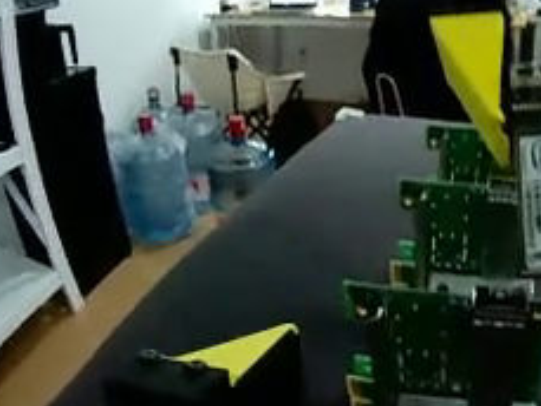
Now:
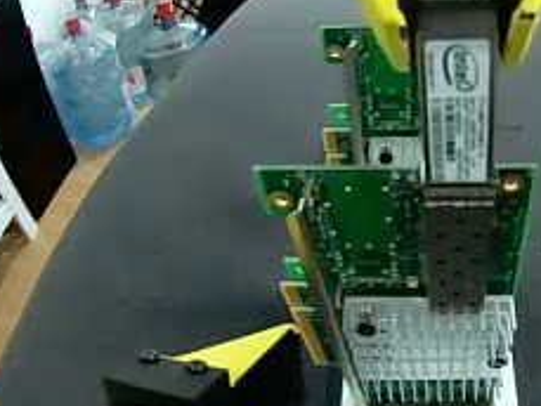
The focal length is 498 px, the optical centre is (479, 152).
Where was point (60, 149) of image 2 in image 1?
[116, 237]
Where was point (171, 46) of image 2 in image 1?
[239, 161]
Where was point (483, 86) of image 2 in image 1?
moved
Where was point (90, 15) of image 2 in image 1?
[162, 116]
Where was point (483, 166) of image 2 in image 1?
moved
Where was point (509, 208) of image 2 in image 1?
[535, 319]
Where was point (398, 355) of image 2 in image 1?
out of view
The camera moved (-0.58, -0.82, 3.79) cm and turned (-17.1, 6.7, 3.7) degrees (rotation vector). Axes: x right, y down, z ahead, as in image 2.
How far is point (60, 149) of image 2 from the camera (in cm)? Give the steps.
Same point in image 1: (116, 237)
Lens distortion: too large to triangulate
Depth ≈ 126.4 cm
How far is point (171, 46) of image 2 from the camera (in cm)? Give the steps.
Same point in image 1: (239, 161)
Lens distortion: too large to triangulate
Depth ≈ 132.6 cm
